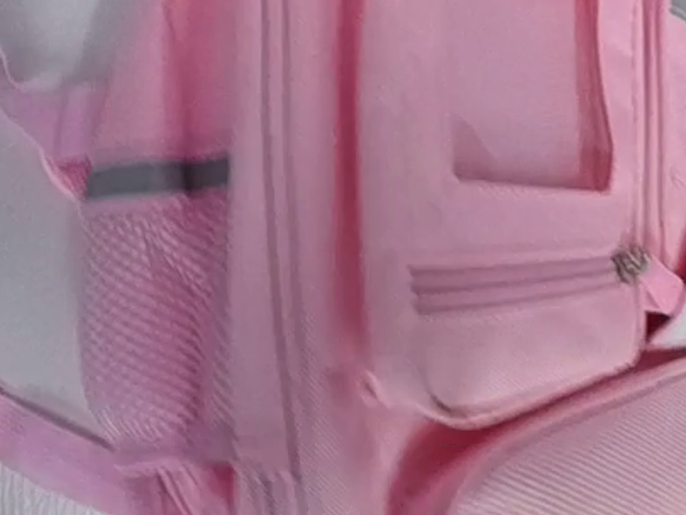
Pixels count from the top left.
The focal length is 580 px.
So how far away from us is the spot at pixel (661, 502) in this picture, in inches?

7.2 in

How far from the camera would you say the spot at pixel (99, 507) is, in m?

0.204 m

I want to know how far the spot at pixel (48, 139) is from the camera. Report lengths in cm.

20.5 cm

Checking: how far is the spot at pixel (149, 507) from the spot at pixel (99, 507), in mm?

21 mm

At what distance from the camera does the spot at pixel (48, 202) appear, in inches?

8.0 in

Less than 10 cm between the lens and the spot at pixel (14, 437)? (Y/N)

N

